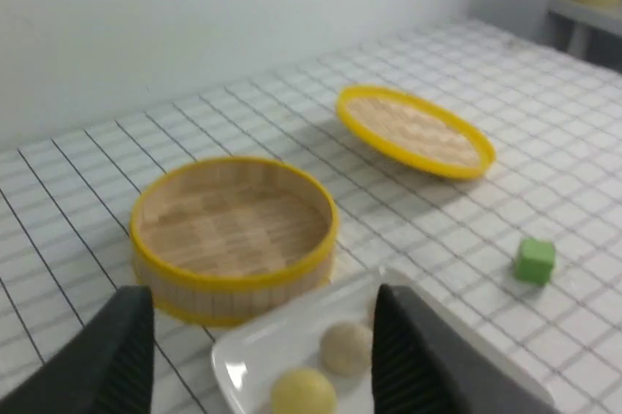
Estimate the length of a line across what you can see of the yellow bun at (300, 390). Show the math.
True size ≈ 5.3 cm
Edges: (271, 390), (334, 390)
Size in pixels = 334 - 271 = 63 px
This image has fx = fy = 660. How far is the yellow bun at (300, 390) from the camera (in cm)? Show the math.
Distance from the camera = focal length · true size / size in pixels = 660 · 5.3 / 63 = 55.5 cm
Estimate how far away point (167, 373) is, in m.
0.619
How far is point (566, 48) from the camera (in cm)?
155.3
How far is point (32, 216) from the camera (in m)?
0.816
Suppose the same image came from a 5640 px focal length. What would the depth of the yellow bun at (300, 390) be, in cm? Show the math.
Distance from the camera = focal length · true size / size in pixels = 5640 · 5.3 / 63 = 474.5 cm
